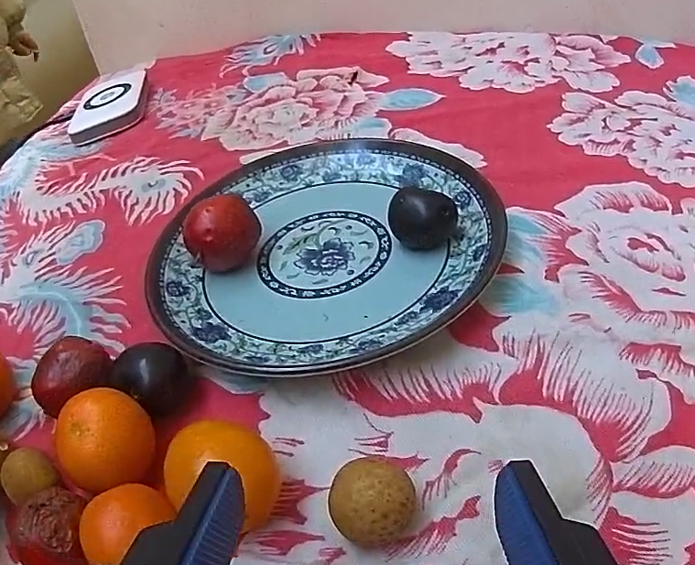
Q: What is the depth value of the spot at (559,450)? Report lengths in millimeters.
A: About 155 millimeters
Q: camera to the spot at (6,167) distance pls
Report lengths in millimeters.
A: About 395 millimeters
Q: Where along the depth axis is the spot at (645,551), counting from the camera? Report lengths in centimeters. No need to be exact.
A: About 13 centimeters
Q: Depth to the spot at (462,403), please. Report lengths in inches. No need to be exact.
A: About 7 inches
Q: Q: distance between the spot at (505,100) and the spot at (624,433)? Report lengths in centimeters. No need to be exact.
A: About 23 centimeters
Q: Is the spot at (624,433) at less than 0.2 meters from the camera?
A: Yes
